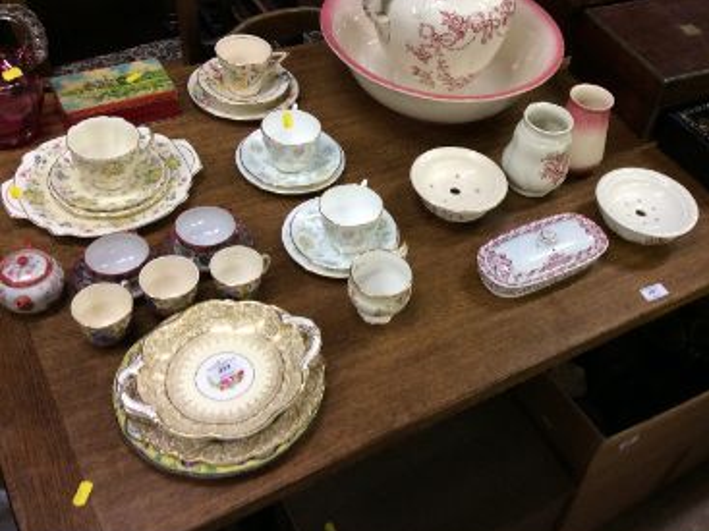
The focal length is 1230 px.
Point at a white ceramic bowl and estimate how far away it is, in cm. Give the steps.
Pixel: (466, 105)
Endpoints: (327, 43), (555, 72)
Apparent size = sqrt((555 - 327)^2 + (72 - 43)^2) = 230 px
True size: about 37.0 cm
Distance from the camera = focal length * true size / apparent size = 1230 * 37.0 / 230 = 197.9 cm
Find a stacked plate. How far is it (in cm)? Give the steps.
Pixel: (221, 389)
Endpoints: (120, 423), (319, 352)
Apparent size = sqrt((319 - 120)^2 + (423 - 352)^2) = 211 px
True size: about 26.5 cm
Distance from the camera = focal length * true size / apparent size = 1230 * 26.5 / 211 = 154.5 cm
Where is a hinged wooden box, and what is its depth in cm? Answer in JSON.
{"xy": [675, 53], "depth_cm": 195.4}
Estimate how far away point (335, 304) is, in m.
1.68
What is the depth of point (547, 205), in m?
1.85
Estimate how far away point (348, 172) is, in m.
1.86
